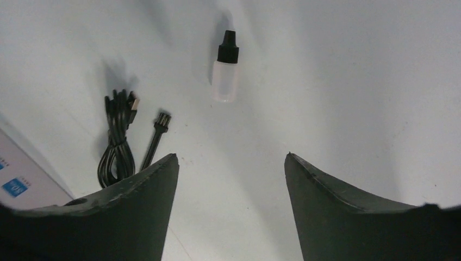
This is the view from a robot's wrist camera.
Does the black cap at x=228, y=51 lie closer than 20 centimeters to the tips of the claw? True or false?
true

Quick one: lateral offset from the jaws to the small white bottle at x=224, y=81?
0.6 centimeters to the left

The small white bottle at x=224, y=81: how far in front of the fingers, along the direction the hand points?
approx. 7.0 centimeters

